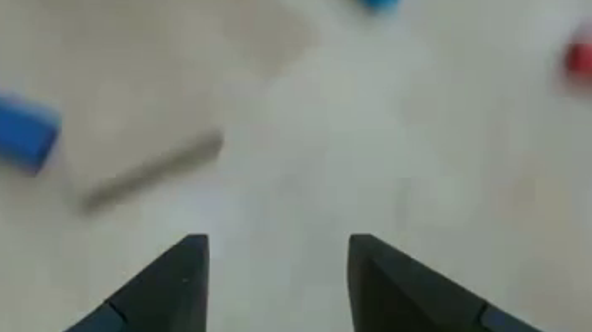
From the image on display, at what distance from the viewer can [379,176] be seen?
289 mm

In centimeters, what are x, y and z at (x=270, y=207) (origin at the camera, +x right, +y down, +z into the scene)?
(-1.3, 2.0, 27.0)

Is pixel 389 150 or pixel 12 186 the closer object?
pixel 12 186

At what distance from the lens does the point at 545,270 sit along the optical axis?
289mm

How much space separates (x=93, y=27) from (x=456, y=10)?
0.698ft

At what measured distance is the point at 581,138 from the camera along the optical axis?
323 mm

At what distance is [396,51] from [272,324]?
16.8cm

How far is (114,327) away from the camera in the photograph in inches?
2.57

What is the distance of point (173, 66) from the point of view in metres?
0.286

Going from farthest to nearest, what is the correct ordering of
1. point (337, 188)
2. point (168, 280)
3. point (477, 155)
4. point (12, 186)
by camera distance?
1. point (477, 155)
2. point (337, 188)
3. point (12, 186)
4. point (168, 280)

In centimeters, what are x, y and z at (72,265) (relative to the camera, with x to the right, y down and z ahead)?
(-10.2, 4.6, 23.9)

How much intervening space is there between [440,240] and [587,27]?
0.573 feet

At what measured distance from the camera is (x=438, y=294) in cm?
8.0

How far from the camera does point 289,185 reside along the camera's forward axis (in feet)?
0.905

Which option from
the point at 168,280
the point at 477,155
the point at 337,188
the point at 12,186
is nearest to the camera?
the point at 168,280

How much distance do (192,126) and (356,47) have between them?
0.109m

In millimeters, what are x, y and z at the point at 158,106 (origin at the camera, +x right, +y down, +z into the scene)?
(-71, -31, 276)

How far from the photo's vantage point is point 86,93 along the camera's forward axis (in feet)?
0.885

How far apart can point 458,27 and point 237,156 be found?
0.157 meters

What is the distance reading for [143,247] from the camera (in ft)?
0.817

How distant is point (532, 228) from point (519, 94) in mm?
78

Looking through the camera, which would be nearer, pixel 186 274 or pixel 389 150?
pixel 186 274

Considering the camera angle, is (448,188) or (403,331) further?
(448,188)
